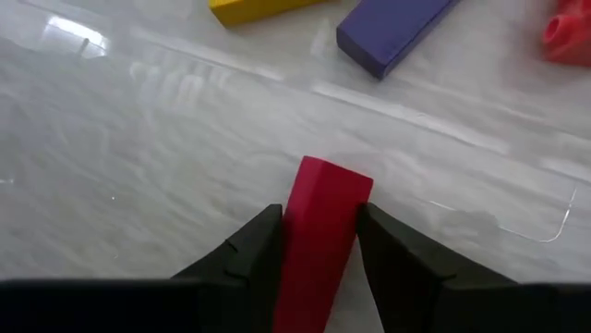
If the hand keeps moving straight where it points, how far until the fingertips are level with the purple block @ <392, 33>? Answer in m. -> Close to 0.014 metres.
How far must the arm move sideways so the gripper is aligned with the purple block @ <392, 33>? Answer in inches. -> My estimate is 0.9 inches right.
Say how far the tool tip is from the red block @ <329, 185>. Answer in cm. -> Looks like 1.7 centimetres.
